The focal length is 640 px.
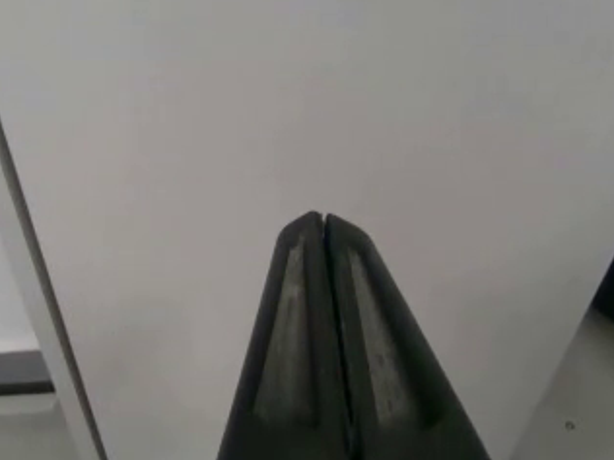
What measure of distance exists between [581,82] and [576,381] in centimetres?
46.5

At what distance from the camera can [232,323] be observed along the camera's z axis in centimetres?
34.8

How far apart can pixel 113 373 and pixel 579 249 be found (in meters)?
0.27

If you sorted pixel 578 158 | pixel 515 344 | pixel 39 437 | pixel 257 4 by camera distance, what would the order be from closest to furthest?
pixel 257 4 < pixel 578 158 < pixel 515 344 < pixel 39 437

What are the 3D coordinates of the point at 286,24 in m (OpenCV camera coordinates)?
(-0.008, -0.078, 0.244)

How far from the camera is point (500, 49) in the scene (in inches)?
10.45

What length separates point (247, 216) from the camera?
0.983 feet

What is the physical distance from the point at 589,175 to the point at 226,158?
17.6 centimetres

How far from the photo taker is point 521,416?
0.44m

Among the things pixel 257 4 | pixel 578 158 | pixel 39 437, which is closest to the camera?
pixel 257 4

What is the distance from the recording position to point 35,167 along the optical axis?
26.7 cm

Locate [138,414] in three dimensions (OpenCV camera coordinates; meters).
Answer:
(-0.109, 0.119, 0.398)

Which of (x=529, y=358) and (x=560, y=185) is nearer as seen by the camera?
(x=560, y=185)

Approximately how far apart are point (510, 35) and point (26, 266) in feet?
0.79

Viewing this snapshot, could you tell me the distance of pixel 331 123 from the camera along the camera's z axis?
27.4 cm

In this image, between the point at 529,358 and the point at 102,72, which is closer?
the point at 102,72

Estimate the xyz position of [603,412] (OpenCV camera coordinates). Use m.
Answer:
(0.293, 0.182, 0.635)

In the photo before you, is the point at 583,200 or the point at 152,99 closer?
the point at 152,99

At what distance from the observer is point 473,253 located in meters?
0.34

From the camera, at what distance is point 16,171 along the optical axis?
0.27 metres

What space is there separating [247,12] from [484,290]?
0.665 feet

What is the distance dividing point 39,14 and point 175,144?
7.2cm

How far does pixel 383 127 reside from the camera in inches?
11.01
